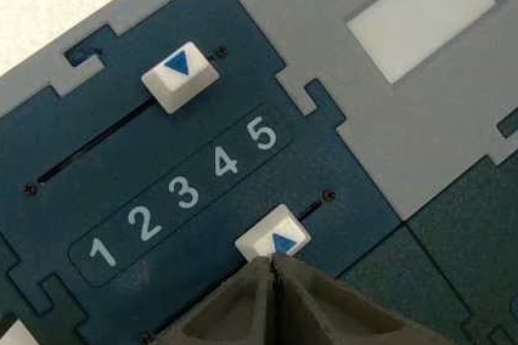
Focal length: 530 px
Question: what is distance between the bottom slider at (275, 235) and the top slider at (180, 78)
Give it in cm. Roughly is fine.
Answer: 5

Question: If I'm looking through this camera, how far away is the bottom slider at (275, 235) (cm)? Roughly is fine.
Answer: 16

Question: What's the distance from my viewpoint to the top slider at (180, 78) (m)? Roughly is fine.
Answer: 0.15

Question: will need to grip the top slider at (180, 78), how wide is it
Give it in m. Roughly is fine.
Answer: 0.02

